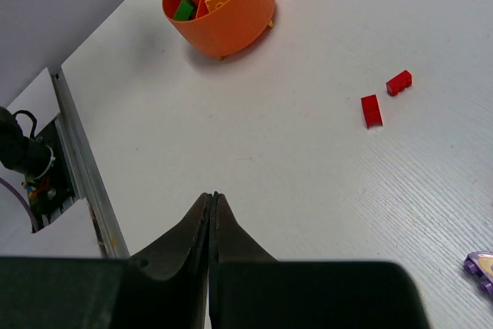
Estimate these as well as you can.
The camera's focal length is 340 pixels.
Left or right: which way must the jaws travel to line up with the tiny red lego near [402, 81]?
right
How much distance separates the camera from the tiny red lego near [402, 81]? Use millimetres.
352
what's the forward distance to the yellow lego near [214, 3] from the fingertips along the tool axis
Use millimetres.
363
